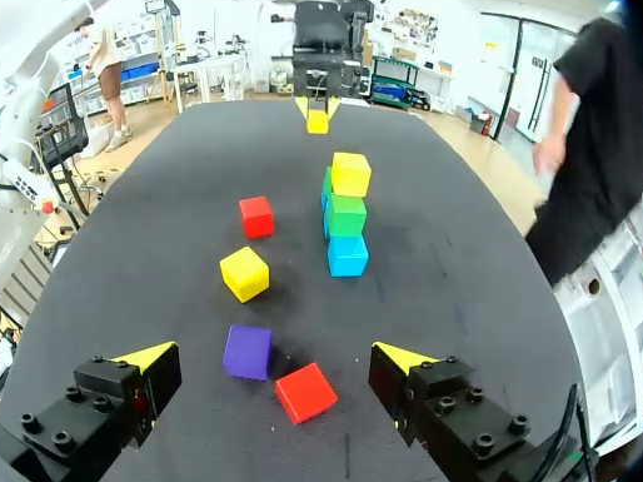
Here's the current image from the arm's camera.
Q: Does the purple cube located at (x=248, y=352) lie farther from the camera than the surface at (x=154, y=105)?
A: no
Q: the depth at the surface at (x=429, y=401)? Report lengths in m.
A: 0.06 meters, roughly.
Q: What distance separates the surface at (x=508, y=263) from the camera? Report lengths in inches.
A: Around 12 inches.
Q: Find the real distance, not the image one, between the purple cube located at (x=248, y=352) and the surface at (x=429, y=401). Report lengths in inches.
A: Looks like 5 inches.
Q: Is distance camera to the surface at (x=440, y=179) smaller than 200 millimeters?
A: no
